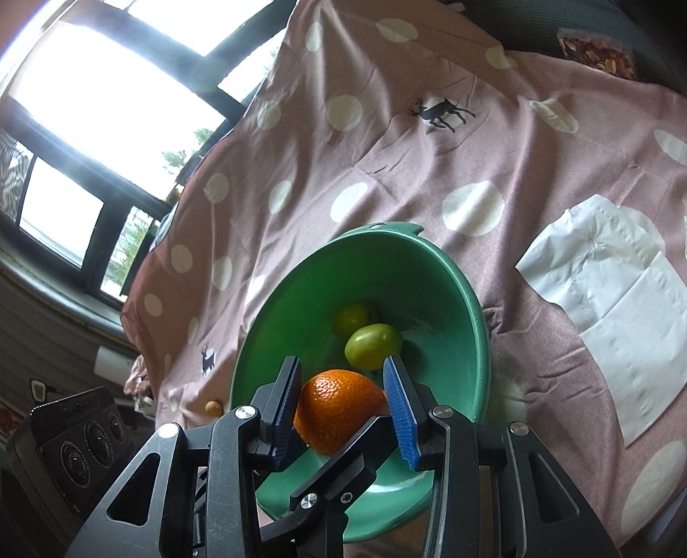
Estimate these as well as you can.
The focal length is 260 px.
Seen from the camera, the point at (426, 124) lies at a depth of 297 mm.
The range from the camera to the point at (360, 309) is 222 mm.
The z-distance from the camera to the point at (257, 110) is 440 mm.
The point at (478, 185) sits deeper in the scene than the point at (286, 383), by 126 mm.
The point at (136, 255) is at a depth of 1088 mm.
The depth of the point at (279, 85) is 407 mm.
